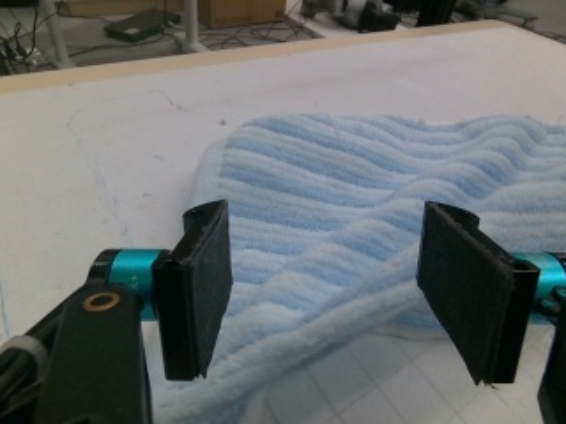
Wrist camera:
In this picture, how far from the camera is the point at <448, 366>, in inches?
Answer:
The camera is 6.2 inches from the point at <448, 366>.
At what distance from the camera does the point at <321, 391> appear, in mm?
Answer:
Approximately 144 millimetres.
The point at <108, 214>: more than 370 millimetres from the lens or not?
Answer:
no
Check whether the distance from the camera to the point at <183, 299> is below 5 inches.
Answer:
yes
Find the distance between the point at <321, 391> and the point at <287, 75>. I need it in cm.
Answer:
About 27.9 centimetres, straight-line.
